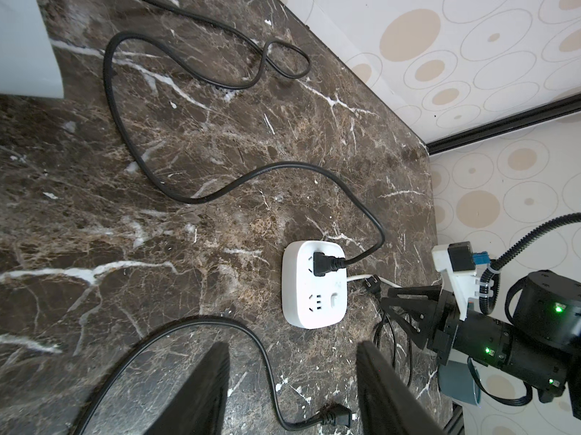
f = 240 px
1. Tell me how far into the scene the point at (x=333, y=38) sits, measured from the camera. Measure in centimeters. Tell me briefly.
Estimated at 46.1 cm.
2. Give me the depth of the point at (x=458, y=62). Measure in centimeters. Tell me briefly.
Close to 52.0 cm.
3. From where this photo was taken, how far away is the point at (x=76, y=210)? Measure in centimeters. Tell me briefly.
17.6 cm from the camera.
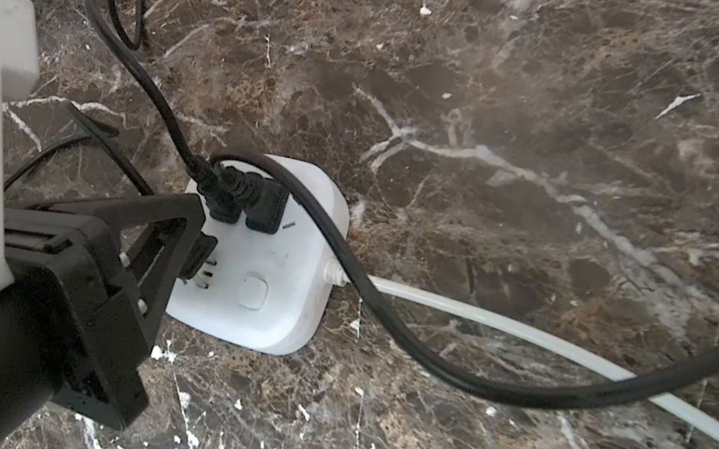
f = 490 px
4. Tell me how far into the scene the point at (x=681, y=101) sits, measured from the camera. Measure in centimeters. Tell me briefly.
Estimated at 25.3 cm.
5. Give me the depth of the point at (x=653, y=381). Measure in centimeters. Tell me briefly.
Close to 21.3 cm.
6. From where this photo was taken, how far away is the point at (x=82, y=276)? Measure in centimeters. Tell me briefly.
14.0 cm from the camera.
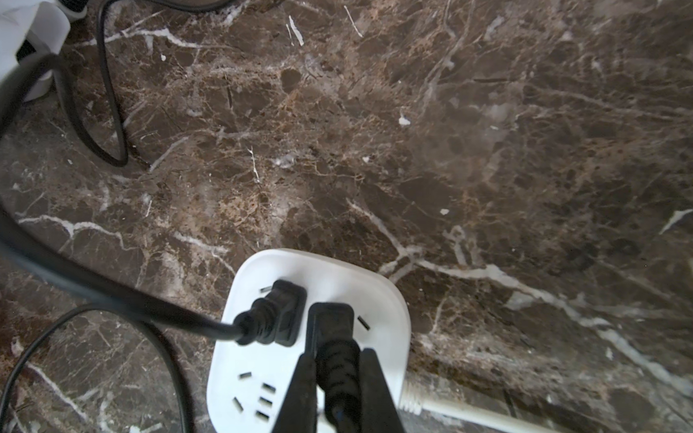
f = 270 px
7. Tell me how far into the scene the point at (x=408, y=197) sits, measured from the camera. Measure in centimeters. Tell me briefly.
Estimated at 16.2 cm.
8. Give me the depth of the point at (x=297, y=260). Measure in centimeters. Tell me briefly.
Close to 14.1 cm.
9. From where this photo was taken, how far away is the point at (x=555, y=181)? Measure in centimeters. Tell me briefly.
14.6 cm from the camera.
